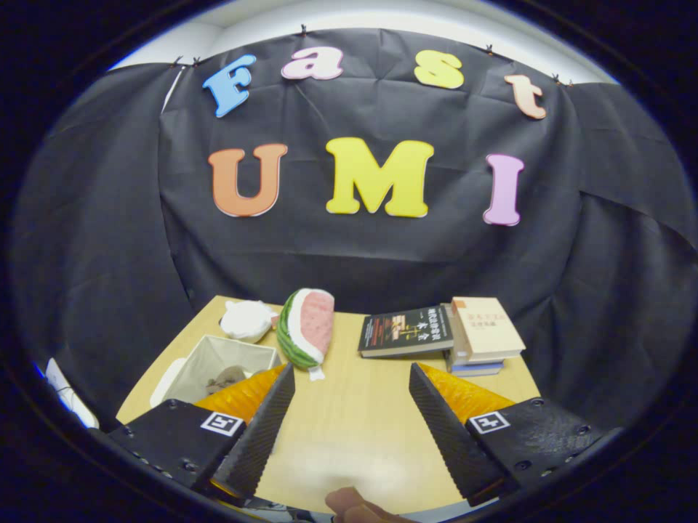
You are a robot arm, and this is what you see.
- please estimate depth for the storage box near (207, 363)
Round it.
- 45 centimeters
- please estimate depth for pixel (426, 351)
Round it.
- 56 centimeters
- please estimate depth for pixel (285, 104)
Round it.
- 66 centimeters
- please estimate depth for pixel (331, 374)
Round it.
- 57 centimeters
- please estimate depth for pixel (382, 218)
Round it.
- 81 centimeters
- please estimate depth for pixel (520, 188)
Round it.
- 67 centimeters
